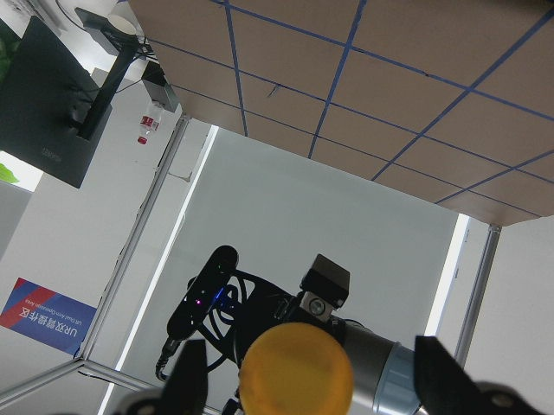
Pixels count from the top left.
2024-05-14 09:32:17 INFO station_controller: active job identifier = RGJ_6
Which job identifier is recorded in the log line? RGJ_6
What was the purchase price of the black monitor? The purchase price of the monitor cannot be determined from the photo.
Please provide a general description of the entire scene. The photo shows a tilted view of an indoor workspace with plain pale panels, metal framing and a brown surface divided into a grid by dark lines. A robotic device with a dark camera-like module and cables is in the lower centre, with a round orange object in front of it. A monitor, a plastic bottle and a blue and red sign are visible on the left.
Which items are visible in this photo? Visible items include a monitor, a plastic bottle, a round orange object, a robotic device with cables, a blue and red sign, metal framing and a brown gridded surface.
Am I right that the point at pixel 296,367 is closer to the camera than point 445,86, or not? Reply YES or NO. YES
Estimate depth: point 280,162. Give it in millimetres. around 2496 millimetres
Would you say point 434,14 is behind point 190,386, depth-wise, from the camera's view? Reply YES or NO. YES
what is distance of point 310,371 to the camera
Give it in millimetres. around 146 millimetres
